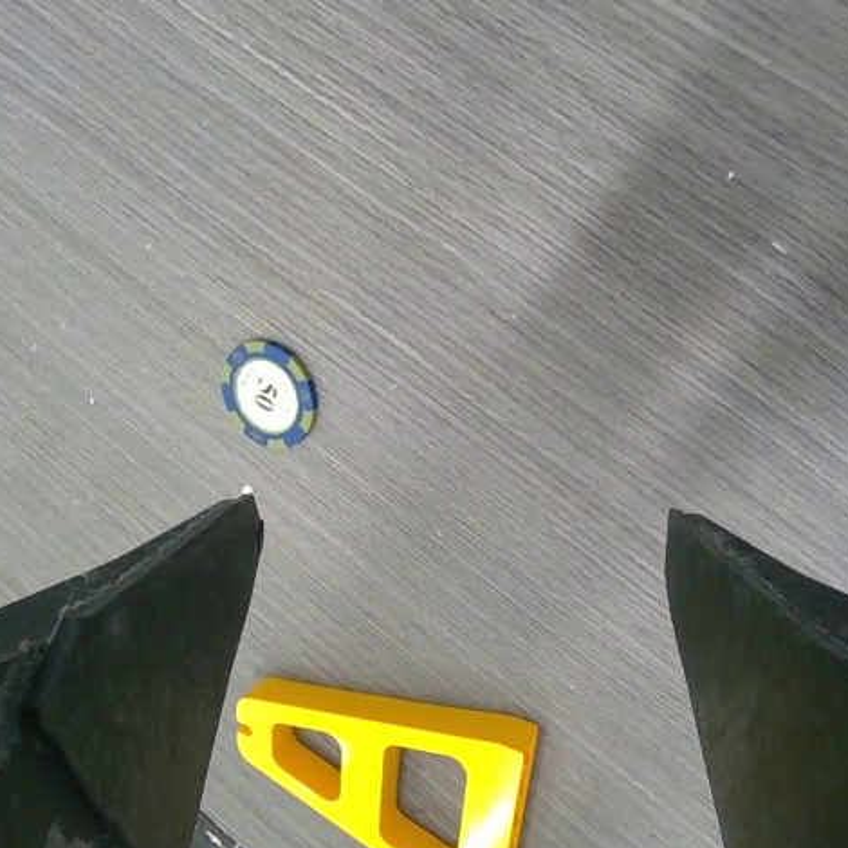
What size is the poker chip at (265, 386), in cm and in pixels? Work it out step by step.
Real span ≈ 4.0 cm
Edge pixels: (238, 346), (302, 440)
Apparent span = √((302 − 238)² + (440 − 346)²) = 114 px
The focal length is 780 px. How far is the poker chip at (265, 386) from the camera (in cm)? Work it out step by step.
Distance = focal length × real span ÷ apparent span = 780 × 4.0 ÷ 114 = 27.4 cm
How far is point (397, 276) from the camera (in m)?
0.243
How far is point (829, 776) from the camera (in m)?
0.083
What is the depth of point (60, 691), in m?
0.080
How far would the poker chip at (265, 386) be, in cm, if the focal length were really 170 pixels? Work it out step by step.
Distance = focal length × real span ÷ apparent span = 170 × 4.0 ÷ 114 = 6.0 cm
